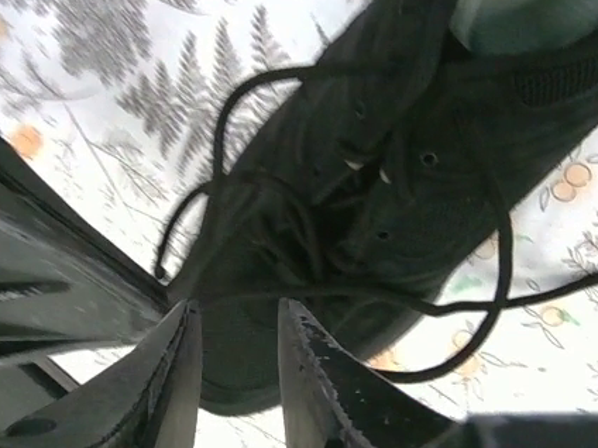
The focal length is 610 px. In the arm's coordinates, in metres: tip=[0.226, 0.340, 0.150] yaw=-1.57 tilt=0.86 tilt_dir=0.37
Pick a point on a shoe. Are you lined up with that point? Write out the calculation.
Shoe: pixel (436, 113)
Going straight down, the gripper lands at: (312, 275)
Error right in the image ≈ 0.042 m
Error up in the image ≈ 0.050 m
Image right, in the arm's axes = (cos(yaw), sin(yaw)) = (cos(-1.57), sin(-1.57)) = (0.001, -1.000)
Image up, in the arm's axes = (-sin(yaw), cos(yaw)) = (1.000, 0.001)
Move = error right * image right + error up * image up = 0.042 * (0.001, -1.000) + 0.050 * (1.000, 0.001) = (0.050, -0.042) m
Goal = tip + move = (0.226, 0.340) + (0.050, -0.042) = (0.276, 0.298) m
Length of the move = sqrt(0.050^2 + (-0.042)^2) = 0.065 m
Lined up (within 0.02 m)? 0.065 >= 0.02, so no
